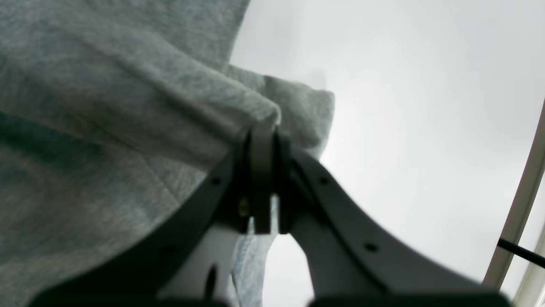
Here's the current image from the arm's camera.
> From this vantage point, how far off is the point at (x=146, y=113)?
Roughly 13 cm from the viewpoint.
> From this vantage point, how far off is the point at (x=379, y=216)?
Roughly 26 cm from the viewpoint.
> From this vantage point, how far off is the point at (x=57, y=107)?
Roughly 12 cm from the viewpoint.
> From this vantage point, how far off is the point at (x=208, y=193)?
Roughly 8 cm from the viewpoint.
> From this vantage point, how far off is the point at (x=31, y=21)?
Roughly 12 cm from the viewpoint.
